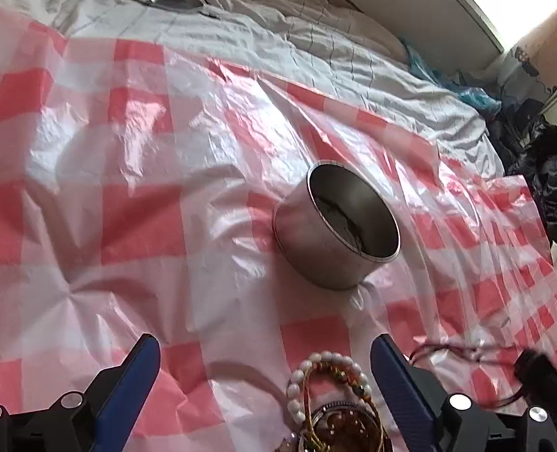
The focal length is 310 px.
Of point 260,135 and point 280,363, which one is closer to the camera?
point 280,363

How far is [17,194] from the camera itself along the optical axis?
137 mm

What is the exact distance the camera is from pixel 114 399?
0.223ft

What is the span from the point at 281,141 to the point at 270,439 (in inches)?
10.77

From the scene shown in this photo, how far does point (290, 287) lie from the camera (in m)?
0.220

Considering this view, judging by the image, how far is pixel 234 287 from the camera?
0.649ft

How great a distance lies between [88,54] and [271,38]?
0.380 metres

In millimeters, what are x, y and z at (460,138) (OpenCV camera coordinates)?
(559, -282, 802)

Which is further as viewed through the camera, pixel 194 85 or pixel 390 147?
pixel 390 147

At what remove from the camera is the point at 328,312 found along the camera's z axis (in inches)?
8.78

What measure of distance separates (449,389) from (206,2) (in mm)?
727

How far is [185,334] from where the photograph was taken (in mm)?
168

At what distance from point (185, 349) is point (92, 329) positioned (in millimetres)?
56

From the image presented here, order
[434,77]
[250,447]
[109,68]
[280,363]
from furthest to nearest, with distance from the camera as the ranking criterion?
1. [434,77]
2. [109,68]
3. [280,363]
4. [250,447]

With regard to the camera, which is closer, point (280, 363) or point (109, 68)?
point (280, 363)

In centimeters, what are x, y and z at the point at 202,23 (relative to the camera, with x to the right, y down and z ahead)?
(-11.6, -33.2, 41.0)

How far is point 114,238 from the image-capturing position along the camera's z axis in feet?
0.573

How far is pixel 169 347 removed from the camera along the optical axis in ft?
0.524

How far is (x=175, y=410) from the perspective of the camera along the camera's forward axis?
0.444ft

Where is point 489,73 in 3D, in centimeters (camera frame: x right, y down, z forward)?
(96.6, -72.5, 104.0)

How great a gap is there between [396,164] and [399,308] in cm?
25.1

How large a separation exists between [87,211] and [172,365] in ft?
0.353

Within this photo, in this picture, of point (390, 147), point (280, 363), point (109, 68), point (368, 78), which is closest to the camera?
point (280, 363)
